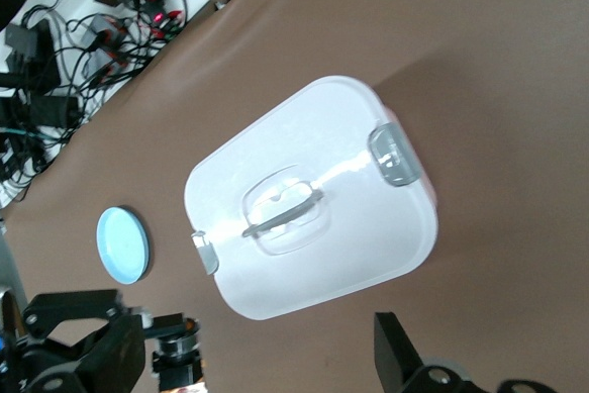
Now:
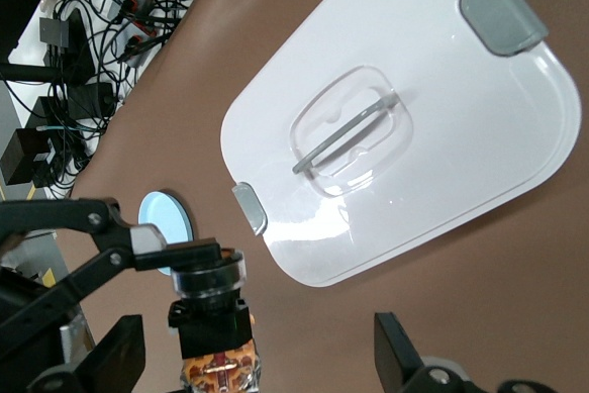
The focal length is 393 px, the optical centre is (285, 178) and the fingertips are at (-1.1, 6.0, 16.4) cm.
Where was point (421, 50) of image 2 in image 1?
[341, 165]
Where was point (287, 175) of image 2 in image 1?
[237, 233]
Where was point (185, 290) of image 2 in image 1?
[163, 351]
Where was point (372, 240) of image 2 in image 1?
[297, 291]
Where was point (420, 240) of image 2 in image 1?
[331, 297]
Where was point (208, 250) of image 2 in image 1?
[178, 326]
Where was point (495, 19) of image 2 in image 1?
[389, 161]
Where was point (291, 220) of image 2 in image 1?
[238, 267]
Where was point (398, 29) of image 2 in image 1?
[326, 147]
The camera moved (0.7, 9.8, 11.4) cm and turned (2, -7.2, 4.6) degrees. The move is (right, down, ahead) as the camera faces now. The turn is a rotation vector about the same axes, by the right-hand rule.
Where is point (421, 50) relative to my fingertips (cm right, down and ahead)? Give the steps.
Same point in image 1: (341, 165)
Lens distortion: small
Corrected for the turn = (341, 165) rotated by (-2, 7.2, -4.6) degrees = (392, 172)
Disparity in y = 172 - 50 = 122 px
Pixels from centre = 172 - 178 = -6 px
Depth = (focal length × move down - pixels from centre × move ahead) / disparity = (393 × 9.8 - (-6) × 11.4) / 122 = (3851.4 - (-68.4)) / 122 = 3919.8 / 122 = 32.1 cm
Right of the camera ≈ 11.3 cm
Down from the camera ≈ -10.6 cm
Offset = (right, down, depth) - fingertips = (11.3, -10.6, 32.1) - (-1.1, 6.0, 16.4) = (12.4, -16.6, 15.7) cm
Between the fingers? no
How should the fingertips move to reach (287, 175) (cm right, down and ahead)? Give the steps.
Same point in image 1: (237, 233)
Lens distortion: small
Corrected for the turn = (237, 233) rotated by (-2, 7.2, -4.6) degrees = (292, 248)
Disparity in y = 248 - 175 = 73 px
Pixels from centre = 248 - 178 = 70 px
Depth = (focal length × move down - pixels from centre × move ahead) / disparity = (393 × 9.8 - 70 × 11.4) / 73 = (3851.4 - 798) / 73 = 3053.4 / 73 = 41.8 cm
Right of the camera = (x - centre x) × depth / focal length = (287 - 285) × 41.8 / 393 = 0.2 cm
Down from the camera = (y - centre y) × depth / focal length = (175 - 178) × 41.8 / 393 = -0.3 cm
Offset = (right, down, depth) - fingertips = (0.2, -0.3, 41.8) - (-1.1, 6.0, 16.4) = (1.3, -6.3, 25.4) cm
Between the fingers? no
